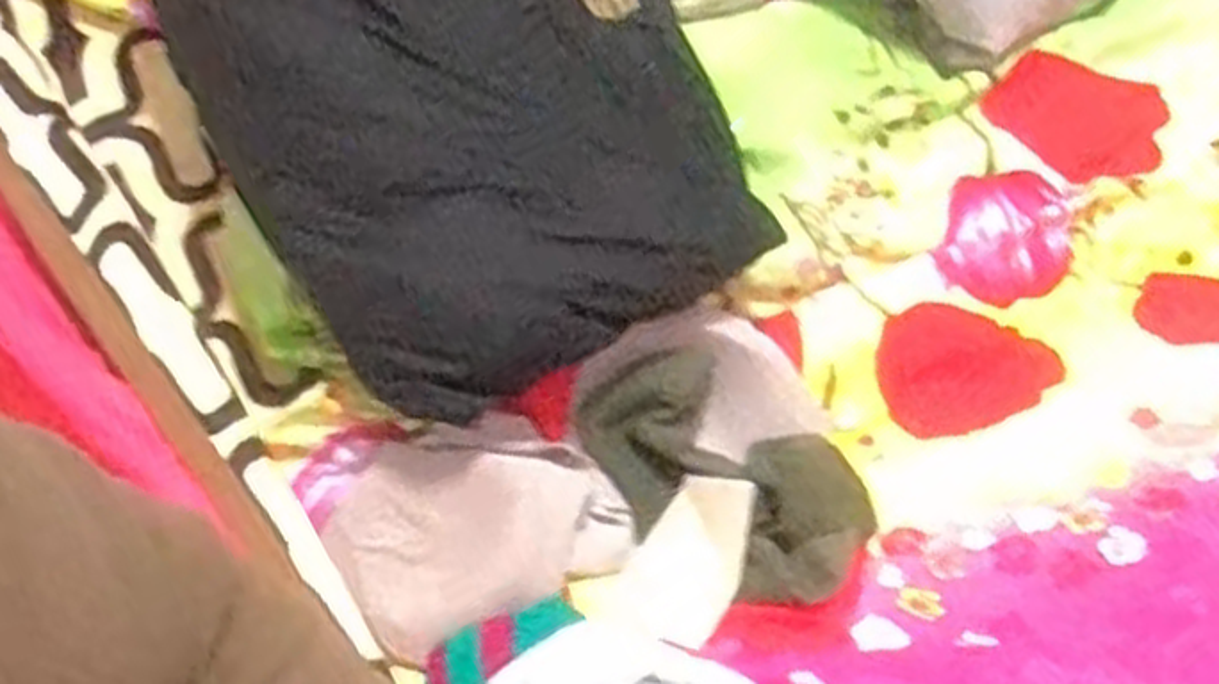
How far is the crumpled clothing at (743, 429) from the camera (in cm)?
83.8
